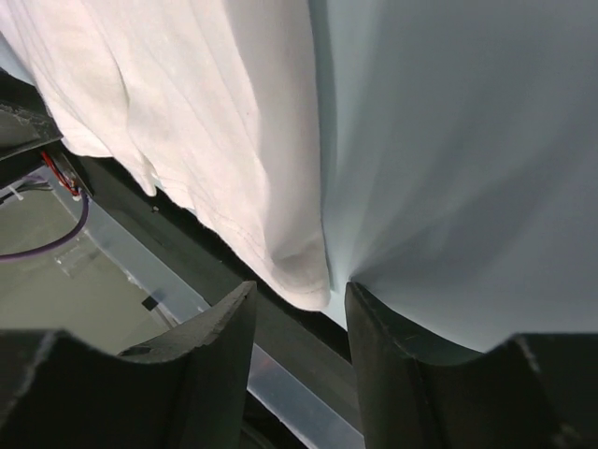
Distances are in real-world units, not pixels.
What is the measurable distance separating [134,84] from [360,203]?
4.75 inches

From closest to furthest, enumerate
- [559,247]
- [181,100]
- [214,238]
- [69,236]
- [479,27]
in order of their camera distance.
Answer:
[479,27] < [559,247] < [181,100] < [214,238] < [69,236]

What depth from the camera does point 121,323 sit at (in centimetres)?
104.4

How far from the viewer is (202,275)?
315mm

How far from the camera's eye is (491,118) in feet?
0.253

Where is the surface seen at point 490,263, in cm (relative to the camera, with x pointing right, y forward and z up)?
(5.4, 10.6, -0.7)

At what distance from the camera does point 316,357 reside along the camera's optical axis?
9.99 inches

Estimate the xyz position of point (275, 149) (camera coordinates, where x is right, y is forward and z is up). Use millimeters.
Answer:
(-9, 116, 29)

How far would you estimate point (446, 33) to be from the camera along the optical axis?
0.071 m

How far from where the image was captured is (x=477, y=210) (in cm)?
9.6

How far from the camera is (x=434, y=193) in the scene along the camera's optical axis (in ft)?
0.333

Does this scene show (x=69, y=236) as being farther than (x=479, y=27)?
Yes

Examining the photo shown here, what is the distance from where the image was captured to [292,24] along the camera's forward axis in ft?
0.277

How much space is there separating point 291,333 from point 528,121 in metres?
0.209

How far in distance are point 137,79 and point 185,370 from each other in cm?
14.3

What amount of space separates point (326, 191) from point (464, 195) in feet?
0.171

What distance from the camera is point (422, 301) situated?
0.142m

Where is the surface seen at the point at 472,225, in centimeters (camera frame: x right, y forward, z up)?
(4.7, 10.1, 0.4)

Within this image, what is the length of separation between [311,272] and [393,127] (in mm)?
77

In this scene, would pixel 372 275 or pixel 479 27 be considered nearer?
pixel 479 27

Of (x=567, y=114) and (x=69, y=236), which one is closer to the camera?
(x=567, y=114)

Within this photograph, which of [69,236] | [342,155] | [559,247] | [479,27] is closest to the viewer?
[479,27]

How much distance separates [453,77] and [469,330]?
0.095 meters
